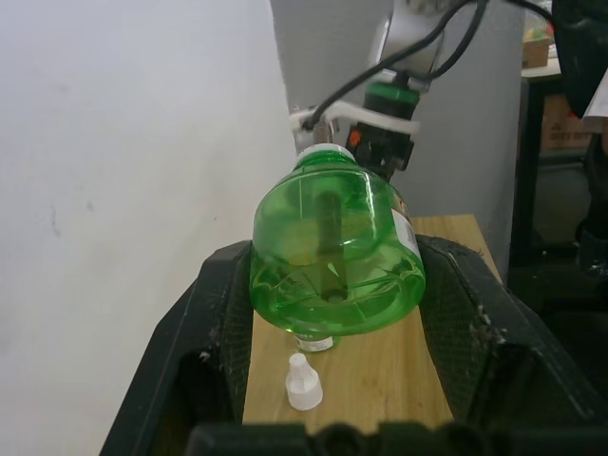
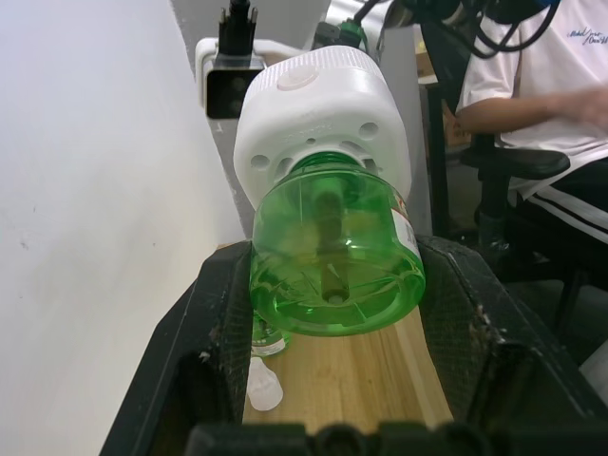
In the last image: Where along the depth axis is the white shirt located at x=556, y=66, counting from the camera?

~85 cm

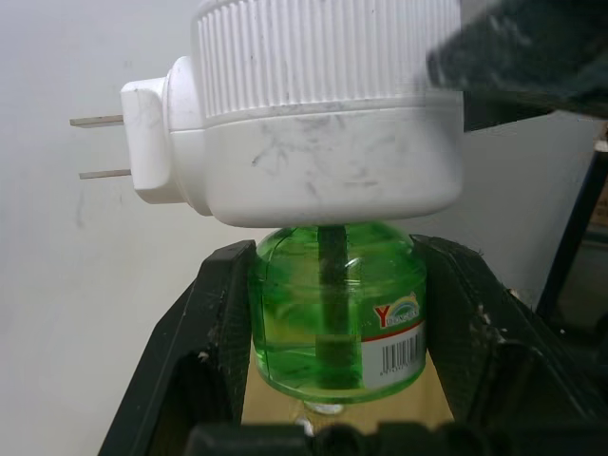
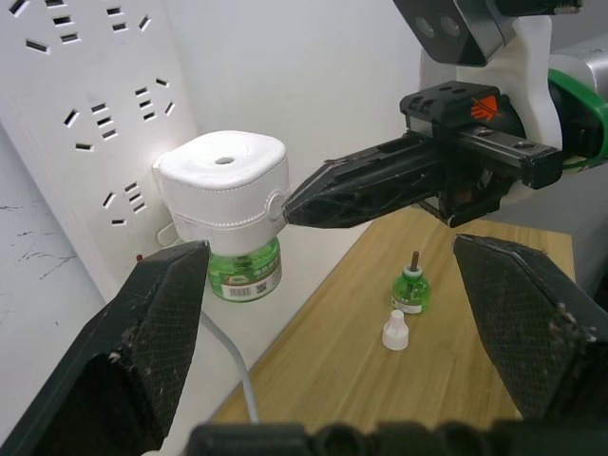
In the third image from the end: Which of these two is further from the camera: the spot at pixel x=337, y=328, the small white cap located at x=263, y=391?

the small white cap located at x=263, y=391

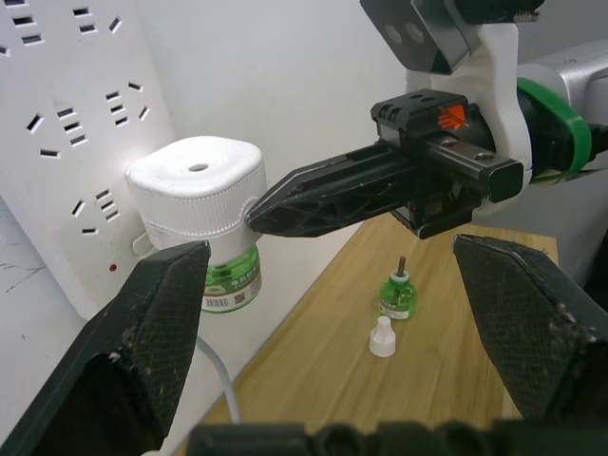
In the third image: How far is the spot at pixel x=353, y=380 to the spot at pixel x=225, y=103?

~6 cm

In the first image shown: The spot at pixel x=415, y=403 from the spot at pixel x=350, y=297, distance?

~25 cm

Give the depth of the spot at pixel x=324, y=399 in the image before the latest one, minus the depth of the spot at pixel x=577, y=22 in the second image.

-46 cm

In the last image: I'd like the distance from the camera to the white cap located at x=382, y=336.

~39 cm

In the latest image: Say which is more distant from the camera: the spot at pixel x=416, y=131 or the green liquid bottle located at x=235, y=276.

the green liquid bottle located at x=235, y=276

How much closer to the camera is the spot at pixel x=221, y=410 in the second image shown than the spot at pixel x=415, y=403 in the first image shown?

22 cm

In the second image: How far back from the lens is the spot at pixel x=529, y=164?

~76 cm

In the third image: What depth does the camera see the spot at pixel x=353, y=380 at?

~8 cm

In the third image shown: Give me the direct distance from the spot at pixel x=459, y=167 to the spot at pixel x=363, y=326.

~4 cm

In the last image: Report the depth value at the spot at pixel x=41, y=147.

~16 cm

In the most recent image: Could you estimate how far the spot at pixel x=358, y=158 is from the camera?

~16 cm

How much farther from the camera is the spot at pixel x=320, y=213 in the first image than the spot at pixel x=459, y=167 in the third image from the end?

2 cm

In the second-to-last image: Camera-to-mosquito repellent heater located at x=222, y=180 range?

~15 cm

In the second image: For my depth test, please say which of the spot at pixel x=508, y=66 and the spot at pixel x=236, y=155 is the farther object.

the spot at pixel x=508, y=66

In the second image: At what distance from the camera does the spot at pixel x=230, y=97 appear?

~22 cm

